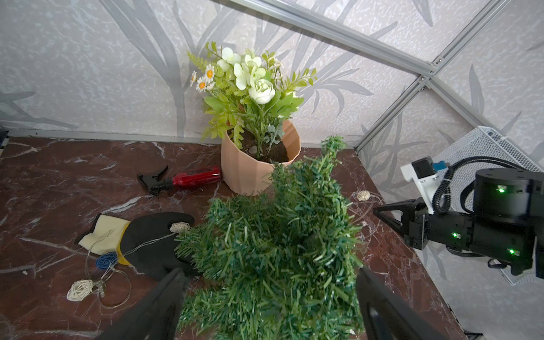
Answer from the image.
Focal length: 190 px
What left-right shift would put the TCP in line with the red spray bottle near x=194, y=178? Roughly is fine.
196 millimetres left

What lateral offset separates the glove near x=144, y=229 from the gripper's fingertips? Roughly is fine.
263 millimetres left

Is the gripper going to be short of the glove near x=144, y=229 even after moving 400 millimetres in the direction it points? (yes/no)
no

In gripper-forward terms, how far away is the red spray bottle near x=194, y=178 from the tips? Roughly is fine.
366 millimetres

